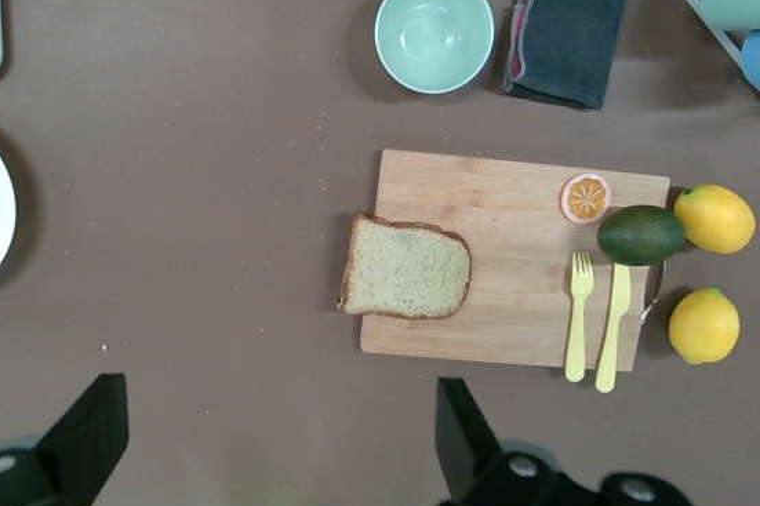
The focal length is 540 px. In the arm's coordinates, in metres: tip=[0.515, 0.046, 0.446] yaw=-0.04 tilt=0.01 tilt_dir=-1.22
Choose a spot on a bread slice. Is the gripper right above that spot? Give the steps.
Bread slice: pixel (408, 269)
Where the gripper would land: (306, 198)
Offset right in the image ≈ 0.112 m
Offset up in the image ≈ -0.078 m
Image right, in the arm's axes = (cos(yaw), sin(yaw)) = (cos(-0.04), sin(-0.04)) = (0.999, -0.040)
Image up, in the arm's axes = (-sin(yaw), cos(yaw)) = (0.040, 0.999)
Move = offset right · image right + offset up · image up = 0.112 · (0.999, -0.040) + (-0.078) · (0.040, 0.999) = (0.109, -0.082) m
Goal = tip + move = (0.515, 0.046) + (0.109, -0.082) = (0.624, -0.036) m
Distance to move = √(0.109² + (-0.082)²) = 0.136 m
Lined up (within 0.02 m)? 0.136 ≥ 0.02, so no
